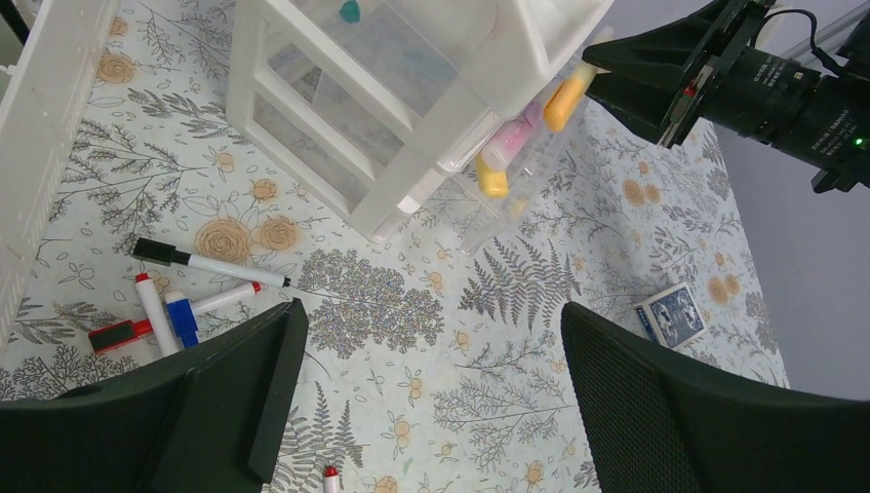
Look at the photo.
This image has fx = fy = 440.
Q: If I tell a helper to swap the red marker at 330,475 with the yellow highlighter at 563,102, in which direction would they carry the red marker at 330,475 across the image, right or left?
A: right
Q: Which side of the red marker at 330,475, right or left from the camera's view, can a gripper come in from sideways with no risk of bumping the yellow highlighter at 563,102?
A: left
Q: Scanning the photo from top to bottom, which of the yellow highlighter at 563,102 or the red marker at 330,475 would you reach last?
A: the red marker
